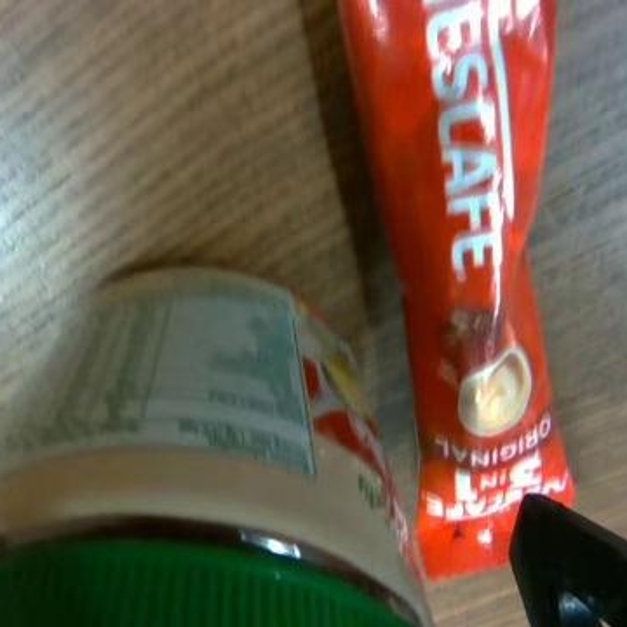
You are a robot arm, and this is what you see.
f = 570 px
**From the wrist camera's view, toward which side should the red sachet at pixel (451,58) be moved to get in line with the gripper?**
Left.

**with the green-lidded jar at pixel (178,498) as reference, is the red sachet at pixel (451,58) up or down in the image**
Up.

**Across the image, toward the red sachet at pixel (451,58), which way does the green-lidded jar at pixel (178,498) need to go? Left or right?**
Right.

